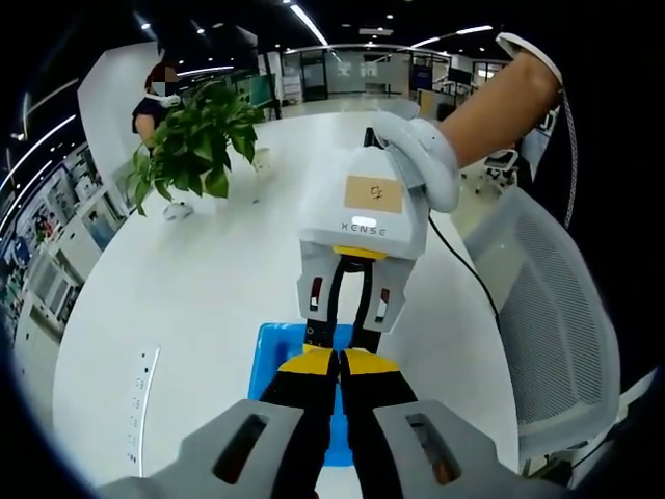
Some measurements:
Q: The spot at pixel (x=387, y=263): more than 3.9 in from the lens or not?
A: yes
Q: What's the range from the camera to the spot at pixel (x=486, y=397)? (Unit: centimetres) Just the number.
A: 19.2
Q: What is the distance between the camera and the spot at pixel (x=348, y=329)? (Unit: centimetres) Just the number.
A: 24.9
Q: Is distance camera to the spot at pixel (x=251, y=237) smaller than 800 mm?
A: yes
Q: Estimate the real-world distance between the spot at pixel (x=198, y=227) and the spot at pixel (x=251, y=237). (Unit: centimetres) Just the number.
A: 19.6
